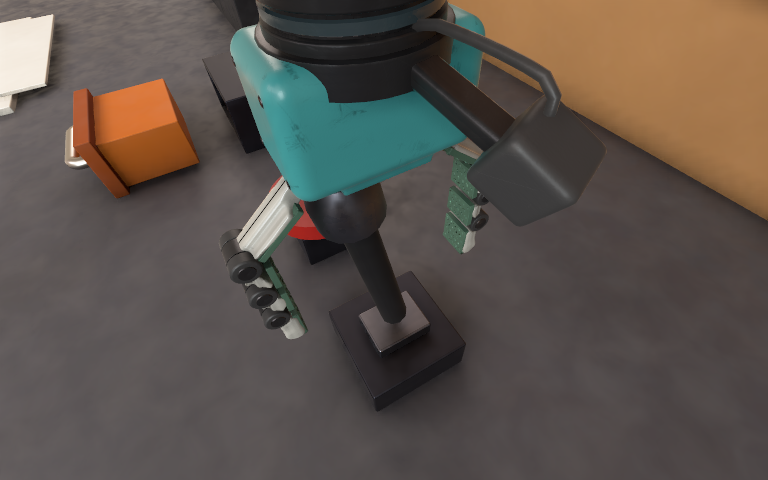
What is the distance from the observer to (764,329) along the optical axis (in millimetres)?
344

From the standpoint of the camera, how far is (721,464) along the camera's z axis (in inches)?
10.94

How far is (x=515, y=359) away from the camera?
0.34 m

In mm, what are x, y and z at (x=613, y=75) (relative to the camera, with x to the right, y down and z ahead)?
(322, -231, 515)

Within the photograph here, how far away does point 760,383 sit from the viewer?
0.31 meters

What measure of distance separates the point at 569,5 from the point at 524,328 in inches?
18.79

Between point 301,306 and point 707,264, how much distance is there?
1.428 ft

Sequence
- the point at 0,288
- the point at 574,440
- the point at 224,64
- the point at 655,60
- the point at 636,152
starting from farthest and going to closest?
the point at 224,64 > the point at 636,152 > the point at 655,60 > the point at 0,288 > the point at 574,440

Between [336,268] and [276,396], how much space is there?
0.14 meters

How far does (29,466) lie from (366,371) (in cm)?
28.8

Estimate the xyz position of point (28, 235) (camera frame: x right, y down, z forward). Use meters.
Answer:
(-0.458, -0.006, 0.473)

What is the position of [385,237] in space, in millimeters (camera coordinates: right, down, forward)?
(2, -3, 440)

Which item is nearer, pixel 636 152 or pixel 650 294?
pixel 650 294

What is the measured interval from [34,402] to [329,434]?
0.28 meters

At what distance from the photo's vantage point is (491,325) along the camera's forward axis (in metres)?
0.36

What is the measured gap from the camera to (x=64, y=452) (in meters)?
0.31

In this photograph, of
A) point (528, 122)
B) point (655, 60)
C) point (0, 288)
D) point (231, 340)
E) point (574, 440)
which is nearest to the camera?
point (528, 122)

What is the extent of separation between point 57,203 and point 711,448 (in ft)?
2.54

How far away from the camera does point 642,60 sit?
1.558 feet

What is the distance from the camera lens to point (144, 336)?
37.2 centimetres

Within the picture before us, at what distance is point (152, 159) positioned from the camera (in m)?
0.51

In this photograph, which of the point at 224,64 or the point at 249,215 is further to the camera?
the point at 224,64
